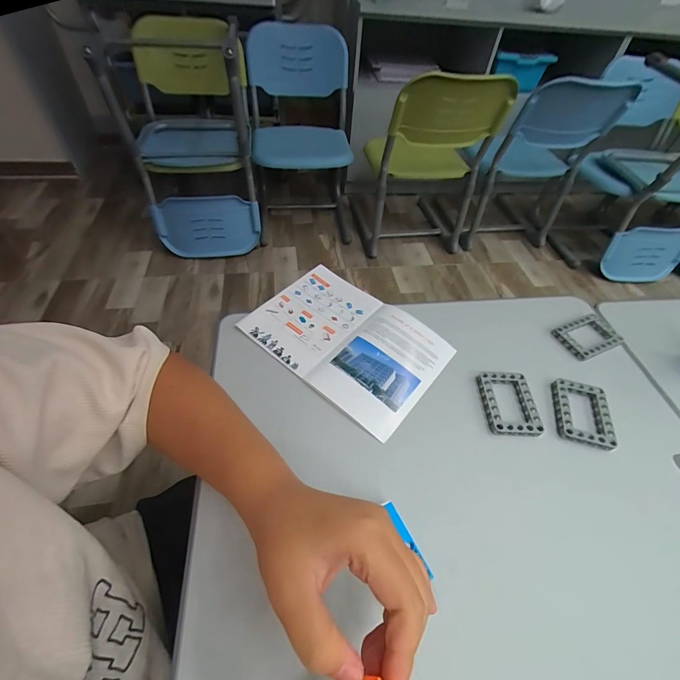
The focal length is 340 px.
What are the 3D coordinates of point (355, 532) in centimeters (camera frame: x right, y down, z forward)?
(0.8, 10.3, 18.4)

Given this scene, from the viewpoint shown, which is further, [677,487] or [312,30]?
[312,30]

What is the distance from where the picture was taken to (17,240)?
4.477ft

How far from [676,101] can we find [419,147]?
3.273ft

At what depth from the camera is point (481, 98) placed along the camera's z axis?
39.07 inches

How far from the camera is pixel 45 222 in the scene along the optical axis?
156.6cm

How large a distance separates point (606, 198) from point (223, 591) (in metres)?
2.020

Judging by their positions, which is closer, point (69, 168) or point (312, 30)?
point (312, 30)

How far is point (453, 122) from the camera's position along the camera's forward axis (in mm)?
1041

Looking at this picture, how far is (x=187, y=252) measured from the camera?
1390mm

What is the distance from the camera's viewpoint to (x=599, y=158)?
1307 mm

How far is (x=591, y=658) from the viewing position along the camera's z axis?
0.259 meters

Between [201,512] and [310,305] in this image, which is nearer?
[201,512]

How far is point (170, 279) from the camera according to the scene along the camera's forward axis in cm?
129.6

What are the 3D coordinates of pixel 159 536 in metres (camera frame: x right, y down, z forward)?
(-0.220, 0.240, 0.421)

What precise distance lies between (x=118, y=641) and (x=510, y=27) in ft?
5.895

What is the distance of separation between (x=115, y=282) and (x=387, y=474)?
4.454ft

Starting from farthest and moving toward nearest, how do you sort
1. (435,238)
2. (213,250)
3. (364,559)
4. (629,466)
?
(435,238) → (213,250) → (629,466) → (364,559)

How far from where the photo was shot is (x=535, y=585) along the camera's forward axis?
291 mm

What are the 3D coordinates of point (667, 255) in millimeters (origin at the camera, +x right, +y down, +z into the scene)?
(1272, -328, 1339)

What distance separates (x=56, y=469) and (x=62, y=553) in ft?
0.209

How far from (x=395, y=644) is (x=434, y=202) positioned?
183.1 cm

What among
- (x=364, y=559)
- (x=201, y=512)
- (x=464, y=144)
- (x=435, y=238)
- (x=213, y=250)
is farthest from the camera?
(x=435, y=238)
